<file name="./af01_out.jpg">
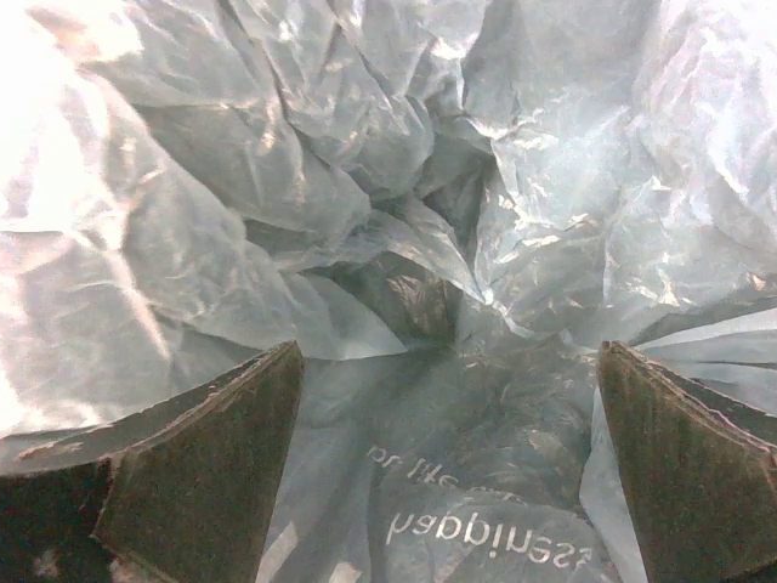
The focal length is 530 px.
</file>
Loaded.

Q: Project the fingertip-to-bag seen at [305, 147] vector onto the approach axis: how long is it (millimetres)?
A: 39 mm.
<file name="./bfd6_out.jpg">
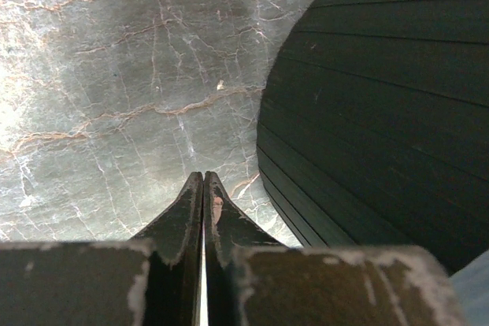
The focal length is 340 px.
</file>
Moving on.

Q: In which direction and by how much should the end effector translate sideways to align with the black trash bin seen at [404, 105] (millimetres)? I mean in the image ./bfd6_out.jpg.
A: 63 mm to the right.
